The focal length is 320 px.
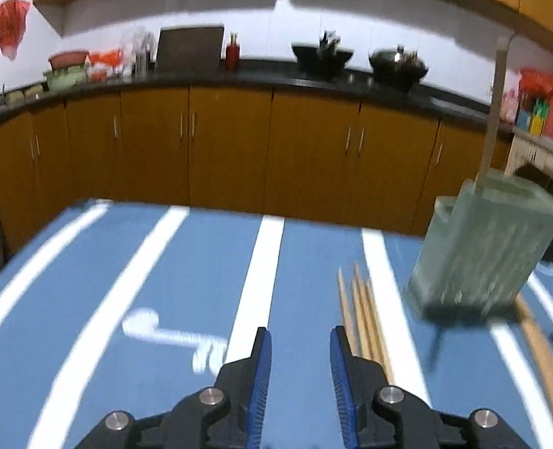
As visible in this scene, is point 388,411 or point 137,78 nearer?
point 388,411

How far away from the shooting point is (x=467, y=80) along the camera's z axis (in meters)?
1.617

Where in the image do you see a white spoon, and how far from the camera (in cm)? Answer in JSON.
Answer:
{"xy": [169, 335], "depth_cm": 24.6}

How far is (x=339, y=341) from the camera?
10.5 centimetres

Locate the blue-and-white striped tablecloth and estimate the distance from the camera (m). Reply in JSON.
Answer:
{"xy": [179, 284], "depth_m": 0.303}

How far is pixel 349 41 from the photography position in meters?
1.633

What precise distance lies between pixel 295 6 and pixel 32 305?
196.0cm

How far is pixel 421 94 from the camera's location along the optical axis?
5.619ft

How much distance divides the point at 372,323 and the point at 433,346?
0.211 ft

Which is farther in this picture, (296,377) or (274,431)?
(296,377)

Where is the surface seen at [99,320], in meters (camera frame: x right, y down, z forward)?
(-0.166, 0.083, 0.248)

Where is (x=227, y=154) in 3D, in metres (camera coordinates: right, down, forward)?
(-0.237, -0.339, 1.466)

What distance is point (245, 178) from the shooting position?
1.521 m

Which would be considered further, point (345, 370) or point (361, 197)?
point (361, 197)

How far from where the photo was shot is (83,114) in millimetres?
1405

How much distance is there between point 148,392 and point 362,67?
195.9 cm

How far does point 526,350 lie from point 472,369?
9.2 cm

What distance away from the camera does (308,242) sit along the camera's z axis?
39.0 cm

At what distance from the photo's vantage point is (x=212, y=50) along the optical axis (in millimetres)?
1698
